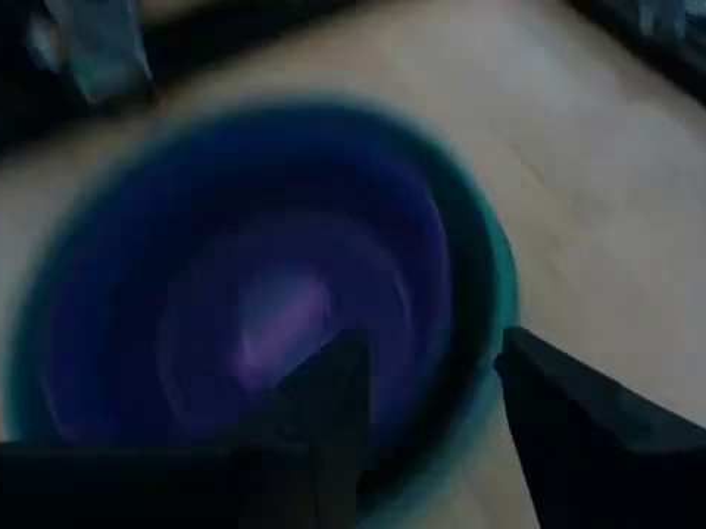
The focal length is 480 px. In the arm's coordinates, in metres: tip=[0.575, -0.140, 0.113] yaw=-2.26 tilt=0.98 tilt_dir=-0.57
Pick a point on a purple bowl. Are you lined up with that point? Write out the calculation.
Purple bowl: pixel (278, 310)
Spot straight below the gripper: (453, 460)
Error right in the image ≈ -0.064 m
Error up in the image ≈ 0.047 m
Image right, in the arm's axes = (cos(yaw), sin(yaw)) = (cos(-2.26), sin(-2.26)) = (-0.636, -0.772)
Image up, in the arm's axes = (-sin(yaw), cos(yaw)) = (0.772, -0.636)
Move = error right × image right + error up × image up = -0.064 × (-0.636, -0.772) + 0.047 × (0.772, -0.636) = (0.077, 0.020) m
New position = tip + move = (0.575, -0.140) + (0.077, 0.020) = (0.652, -0.120) m
Length of the move = √(0.077² + 0.020²) = 0.080 m
Lined up (within 0.02 m)? 0.080 ≥ 0.02, so no
